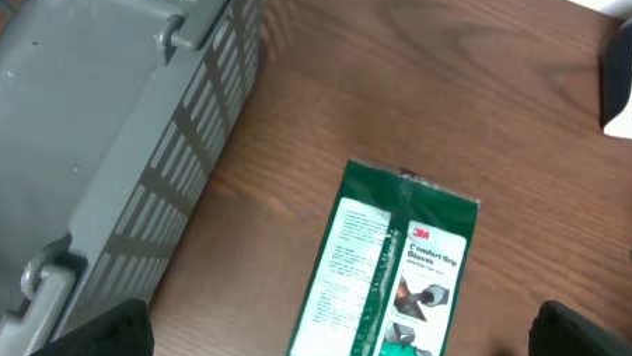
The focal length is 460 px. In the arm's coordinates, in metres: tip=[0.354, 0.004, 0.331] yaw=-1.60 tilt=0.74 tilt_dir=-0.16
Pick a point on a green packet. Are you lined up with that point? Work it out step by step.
Green packet: pixel (365, 355)
Spot straight below the gripper: (293, 302)
Error right in the picture ~ 0.064 m
Error up in the picture ~ -0.044 m
Picture right, in the arm's axes = (cos(yaw), sin(yaw)) = (cos(-1.60), sin(-1.60)) = (-0.029, -1.000)
Picture up, in the arm's axes = (-sin(yaw), cos(yaw)) = (1.000, -0.029)
Move = error right * picture right + error up * picture up = 0.064 * (-0.029, -1.000) + (-0.044) * (1.000, -0.029) = (-0.046, -0.063) m
New position = tip + move = (0.354, 0.004) + (-0.046, -0.063) = (0.308, -0.059) m
Distance to move = sqrt((-0.046)**2 + (-0.063)**2) = 0.078 m
Lined up (within 0.02 m)? 0.078 >= 0.02, so no
